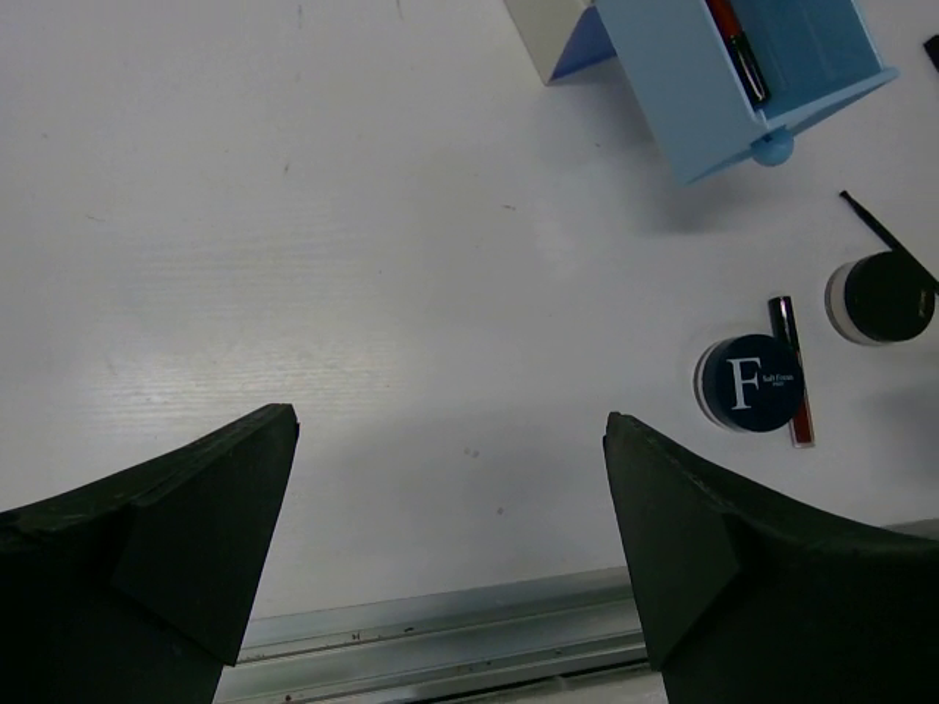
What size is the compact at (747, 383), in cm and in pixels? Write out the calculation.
Actual span ≈ 6.8 cm
Endpoints: (694, 383), (803, 383)
Span in the image = 803 - 694 = 109 px
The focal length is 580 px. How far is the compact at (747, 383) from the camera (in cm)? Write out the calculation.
Distance = focal length · actual span / span in the image = 580 · 6.8 / 109 = 36.2 cm
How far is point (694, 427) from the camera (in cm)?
38.4
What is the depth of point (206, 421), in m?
0.341
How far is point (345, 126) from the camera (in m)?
0.369
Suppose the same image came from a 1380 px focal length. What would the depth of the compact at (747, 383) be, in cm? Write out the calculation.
Distance = focal length · actual span / span in the image = 1380 · 6.8 / 109 = 86.1 cm
